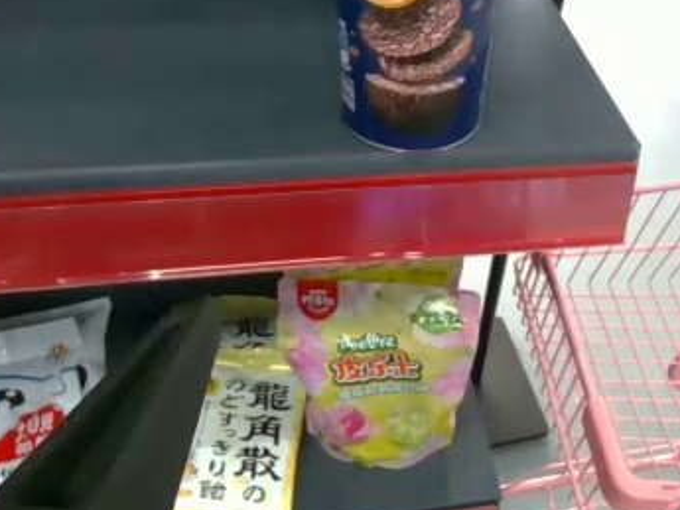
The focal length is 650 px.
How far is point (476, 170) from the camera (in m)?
0.291
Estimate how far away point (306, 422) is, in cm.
67.1
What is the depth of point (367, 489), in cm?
63.9
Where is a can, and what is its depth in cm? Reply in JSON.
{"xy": [412, 28], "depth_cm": 24.6}
